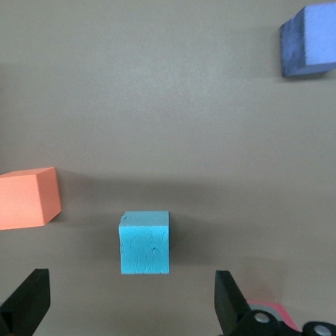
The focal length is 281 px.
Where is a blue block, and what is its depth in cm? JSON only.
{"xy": [145, 242], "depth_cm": 32.5}
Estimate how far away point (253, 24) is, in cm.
34.2
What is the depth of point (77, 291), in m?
0.40
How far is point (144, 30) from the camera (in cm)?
34.7
